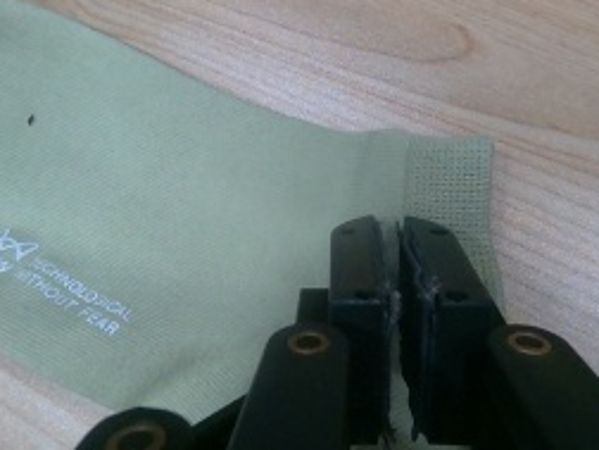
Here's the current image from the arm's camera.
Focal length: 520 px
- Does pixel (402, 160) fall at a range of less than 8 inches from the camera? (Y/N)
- Y.
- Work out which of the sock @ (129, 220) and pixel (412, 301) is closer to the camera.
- Pixel (412, 301).
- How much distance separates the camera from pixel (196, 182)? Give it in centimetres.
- 12.7 centimetres.
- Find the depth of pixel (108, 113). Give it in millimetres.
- 135 millimetres.
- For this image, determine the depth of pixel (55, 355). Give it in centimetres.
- 12.0 centimetres.
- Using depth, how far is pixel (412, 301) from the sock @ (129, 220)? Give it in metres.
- 0.074 metres.
